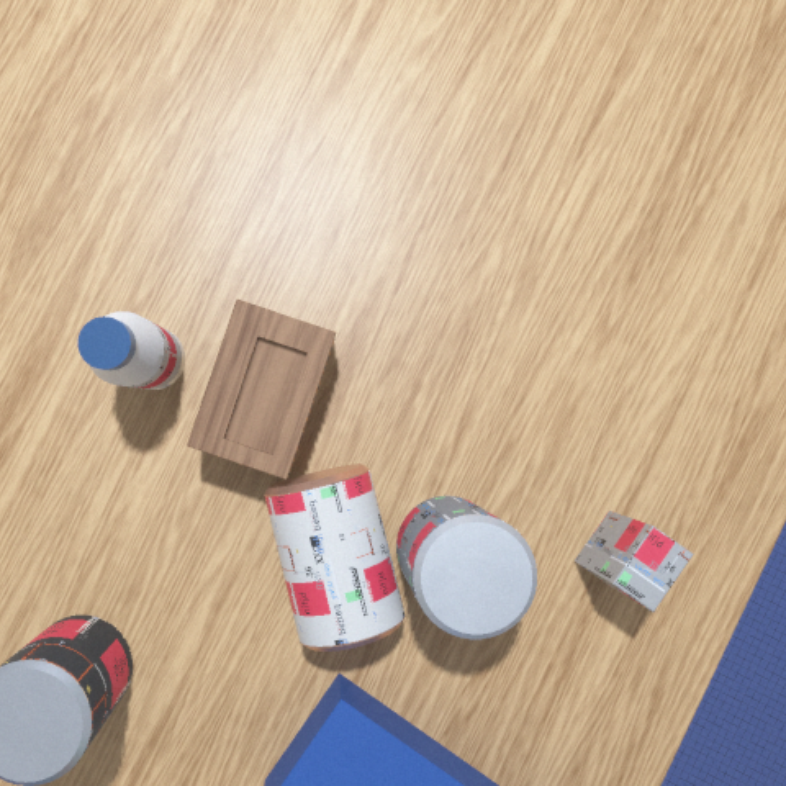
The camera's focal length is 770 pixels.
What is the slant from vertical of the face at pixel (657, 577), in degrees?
90
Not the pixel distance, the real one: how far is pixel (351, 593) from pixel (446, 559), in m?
0.072
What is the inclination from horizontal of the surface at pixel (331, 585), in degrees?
9
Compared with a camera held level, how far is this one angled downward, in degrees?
84
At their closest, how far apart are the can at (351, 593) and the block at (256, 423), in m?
0.004
